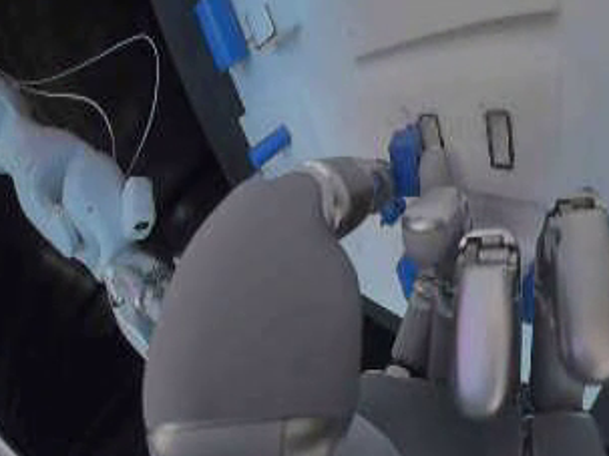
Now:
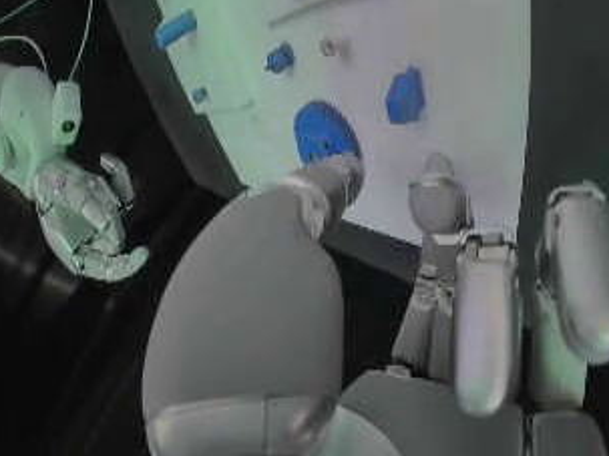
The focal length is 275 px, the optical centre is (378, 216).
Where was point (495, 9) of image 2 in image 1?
out of view
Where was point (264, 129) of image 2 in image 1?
[356, 244]
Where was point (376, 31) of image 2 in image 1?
[506, 225]
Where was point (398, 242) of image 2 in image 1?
hidden
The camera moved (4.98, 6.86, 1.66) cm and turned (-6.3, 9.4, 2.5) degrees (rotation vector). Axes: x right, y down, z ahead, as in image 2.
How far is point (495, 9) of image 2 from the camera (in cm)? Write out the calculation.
In image 1: out of view, so can't triangulate
Depth ≈ 10.3 cm
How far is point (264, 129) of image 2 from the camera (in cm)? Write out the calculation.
In image 1: (356, 244)
Lens distortion: too large to triangulate
Depth ≈ 27.4 cm
